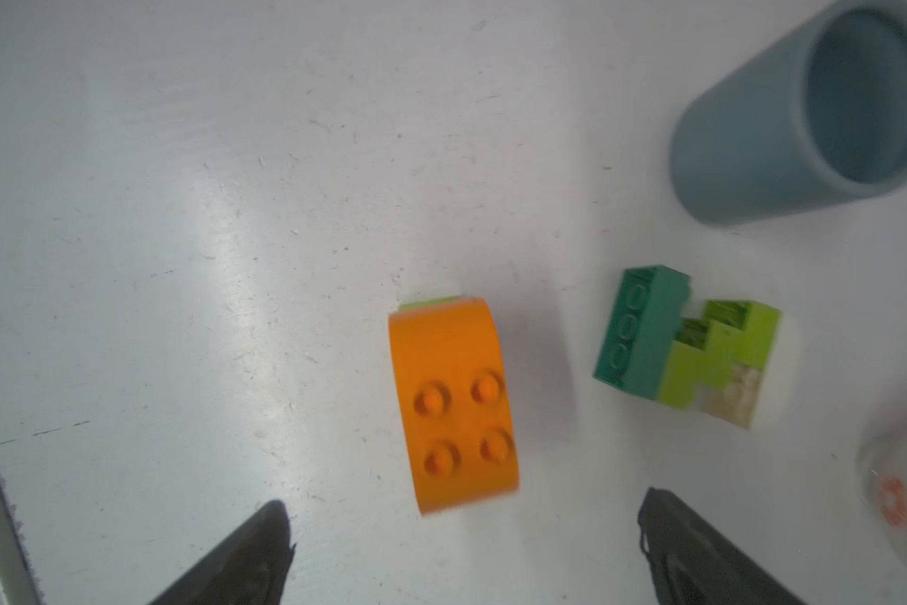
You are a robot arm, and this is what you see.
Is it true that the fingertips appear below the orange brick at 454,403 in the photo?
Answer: yep
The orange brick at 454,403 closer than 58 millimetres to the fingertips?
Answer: yep
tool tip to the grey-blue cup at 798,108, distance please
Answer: about 0.181 metres
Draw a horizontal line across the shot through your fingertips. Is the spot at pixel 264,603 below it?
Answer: yep
